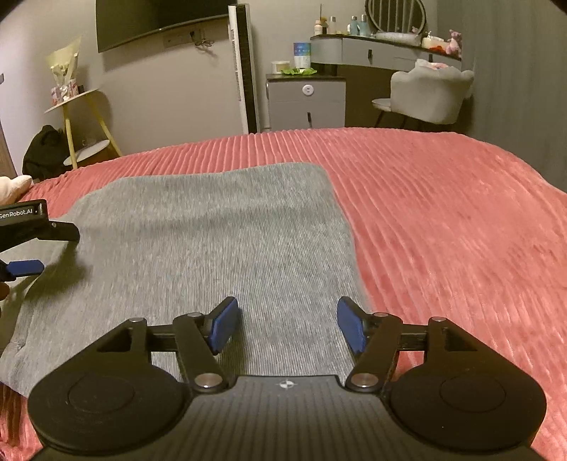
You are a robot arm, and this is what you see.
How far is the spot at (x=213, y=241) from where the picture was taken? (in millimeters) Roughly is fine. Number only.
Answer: 237
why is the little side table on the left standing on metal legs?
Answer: its legs actually look like light yellowish wood, not metal.
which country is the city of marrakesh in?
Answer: morocco
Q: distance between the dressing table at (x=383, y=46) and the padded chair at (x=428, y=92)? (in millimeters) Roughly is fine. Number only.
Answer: 354
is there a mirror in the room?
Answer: yes, there is
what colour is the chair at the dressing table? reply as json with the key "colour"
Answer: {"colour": "grey"}
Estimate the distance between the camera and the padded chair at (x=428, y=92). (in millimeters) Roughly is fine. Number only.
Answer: 996
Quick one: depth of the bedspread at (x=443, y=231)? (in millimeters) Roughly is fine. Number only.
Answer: 252
